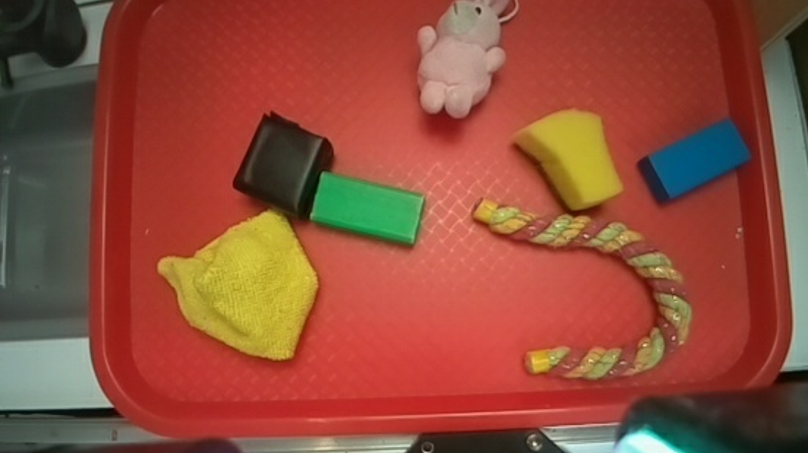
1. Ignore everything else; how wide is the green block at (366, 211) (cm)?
3.0
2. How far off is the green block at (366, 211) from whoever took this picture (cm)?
26.9
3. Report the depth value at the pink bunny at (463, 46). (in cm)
26.1
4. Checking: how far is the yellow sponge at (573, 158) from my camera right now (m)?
0.259
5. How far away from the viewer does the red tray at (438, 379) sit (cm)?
27.7
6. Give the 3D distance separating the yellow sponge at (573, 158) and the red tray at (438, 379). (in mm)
143
